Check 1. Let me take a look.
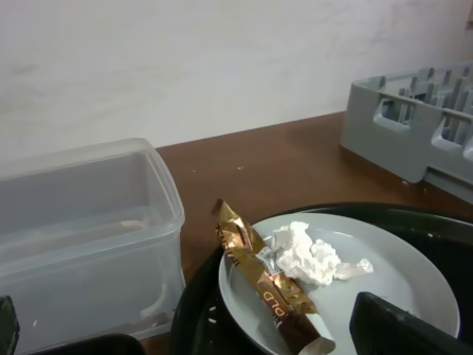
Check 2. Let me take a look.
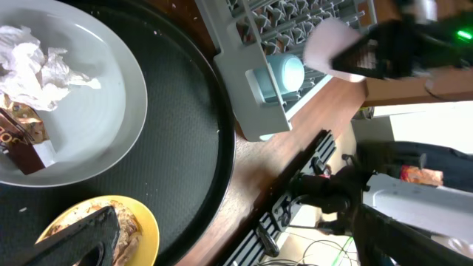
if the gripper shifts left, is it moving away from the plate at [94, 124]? no
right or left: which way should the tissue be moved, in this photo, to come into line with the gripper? right
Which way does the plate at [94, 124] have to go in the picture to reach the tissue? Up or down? up
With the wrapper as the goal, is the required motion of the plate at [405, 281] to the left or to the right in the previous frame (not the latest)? left
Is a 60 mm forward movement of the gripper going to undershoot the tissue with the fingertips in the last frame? yes
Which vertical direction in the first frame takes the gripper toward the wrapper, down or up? down
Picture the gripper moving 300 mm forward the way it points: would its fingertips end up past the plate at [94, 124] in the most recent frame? yes
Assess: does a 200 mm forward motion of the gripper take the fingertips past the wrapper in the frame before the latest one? yes
